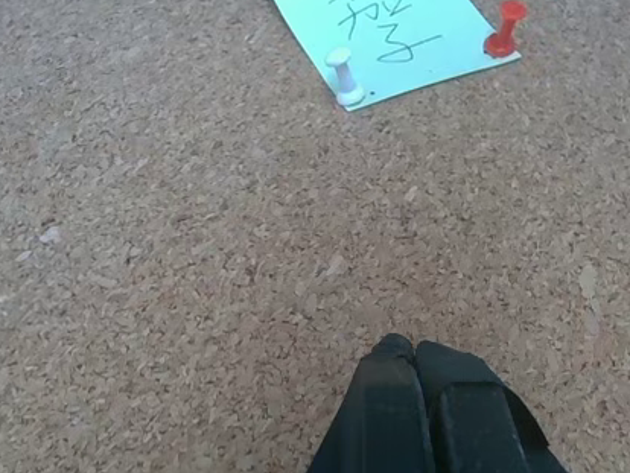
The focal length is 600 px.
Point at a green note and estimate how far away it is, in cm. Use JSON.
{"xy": [376, 12], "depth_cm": 17.2}
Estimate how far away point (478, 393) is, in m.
0.08
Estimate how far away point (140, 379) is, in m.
0.11
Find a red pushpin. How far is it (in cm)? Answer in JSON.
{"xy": [502, 29], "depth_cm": 16.2}
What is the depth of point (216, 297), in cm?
11.6
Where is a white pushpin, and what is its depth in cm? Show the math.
Pixel: (347, 75)
Edges: (334, 51), (353, 103)
Apparent size = sqrt((353 - 334)^2 + (103 - 51)^2) = 55 px
Physical size ≈ 1.3 cm
Distance from the camera = focal length * physical size / apparent size = 600 * 1.3 / 55 = 14.2 cm
